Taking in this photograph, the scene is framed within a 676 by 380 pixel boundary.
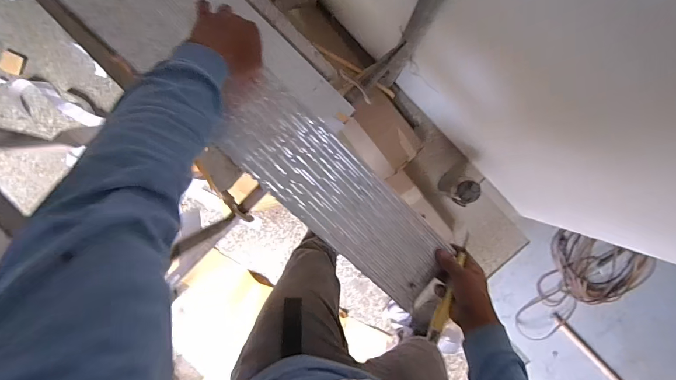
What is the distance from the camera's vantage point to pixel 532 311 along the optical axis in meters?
1.224

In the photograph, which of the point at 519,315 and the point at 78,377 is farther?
the point at 519,315

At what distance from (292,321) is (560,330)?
1.138m

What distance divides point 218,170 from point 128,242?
57.2 cm

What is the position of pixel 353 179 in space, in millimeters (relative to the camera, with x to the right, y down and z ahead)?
(25, -18, 554)

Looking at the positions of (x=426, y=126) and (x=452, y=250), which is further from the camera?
(x=426, y=126)

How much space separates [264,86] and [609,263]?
131.5 cm

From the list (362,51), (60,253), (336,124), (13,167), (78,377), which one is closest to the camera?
(78,377)

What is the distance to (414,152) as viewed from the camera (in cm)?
113.2

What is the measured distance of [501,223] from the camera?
1.210m

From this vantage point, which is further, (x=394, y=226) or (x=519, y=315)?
(x=519, y=315)

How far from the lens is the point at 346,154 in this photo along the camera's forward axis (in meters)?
0.550

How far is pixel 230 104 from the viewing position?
510 mm

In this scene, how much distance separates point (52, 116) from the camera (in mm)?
1288

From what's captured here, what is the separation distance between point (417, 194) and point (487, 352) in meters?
0.718

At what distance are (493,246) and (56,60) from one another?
1789 millimetres

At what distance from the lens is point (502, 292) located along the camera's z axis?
4.063ft

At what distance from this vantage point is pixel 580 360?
1.233 meters

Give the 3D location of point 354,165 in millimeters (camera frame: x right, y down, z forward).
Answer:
(26, -41, 554)

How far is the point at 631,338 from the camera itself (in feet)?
4.049

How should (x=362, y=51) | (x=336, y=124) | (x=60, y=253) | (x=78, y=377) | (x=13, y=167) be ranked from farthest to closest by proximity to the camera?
(x=362, y=51) > (x=336, y=124) > (x=13, y=167) > (x=60, y=253) > (x=78, y=377)

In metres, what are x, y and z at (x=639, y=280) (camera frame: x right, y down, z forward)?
(1.067, 0.320, 1.194)

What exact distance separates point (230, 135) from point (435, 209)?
896mm
